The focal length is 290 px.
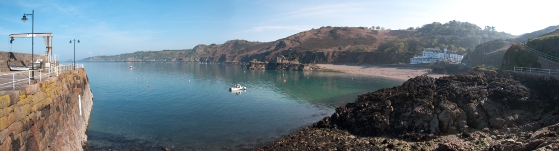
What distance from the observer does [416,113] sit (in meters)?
17.9

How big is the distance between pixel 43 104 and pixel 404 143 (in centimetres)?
1698

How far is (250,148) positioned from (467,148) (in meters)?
11.2

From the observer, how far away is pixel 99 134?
19344mm

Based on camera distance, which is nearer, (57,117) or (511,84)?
(57,117)

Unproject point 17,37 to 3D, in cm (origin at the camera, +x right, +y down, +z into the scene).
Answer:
(-2019, -295, 2242)

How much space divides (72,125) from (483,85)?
88.7 ft

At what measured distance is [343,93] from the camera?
39656 millimetres

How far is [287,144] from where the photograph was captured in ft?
55.6

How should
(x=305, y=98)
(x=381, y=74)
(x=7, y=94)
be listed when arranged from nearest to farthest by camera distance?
(x=7, y=94), (x=305, y=98), (x=381, y=74)

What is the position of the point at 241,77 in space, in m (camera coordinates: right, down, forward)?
(-8.86, 0.51, 67.88)

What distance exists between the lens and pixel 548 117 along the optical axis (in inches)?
614

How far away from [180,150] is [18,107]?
850 cm

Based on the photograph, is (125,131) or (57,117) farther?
(125,131)

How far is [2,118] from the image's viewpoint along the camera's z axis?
7.97 metres

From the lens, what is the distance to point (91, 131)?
20109mm

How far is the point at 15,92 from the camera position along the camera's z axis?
8883mm

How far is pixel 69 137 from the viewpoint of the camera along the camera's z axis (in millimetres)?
14328

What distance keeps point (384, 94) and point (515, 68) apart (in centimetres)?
1456

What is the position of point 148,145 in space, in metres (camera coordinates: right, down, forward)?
(-7.85, 4.18, 17.38)

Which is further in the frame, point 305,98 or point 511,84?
point 305,98

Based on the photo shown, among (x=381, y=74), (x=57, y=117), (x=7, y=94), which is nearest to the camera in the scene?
(x=7, y=94)

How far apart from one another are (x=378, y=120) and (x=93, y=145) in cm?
1729
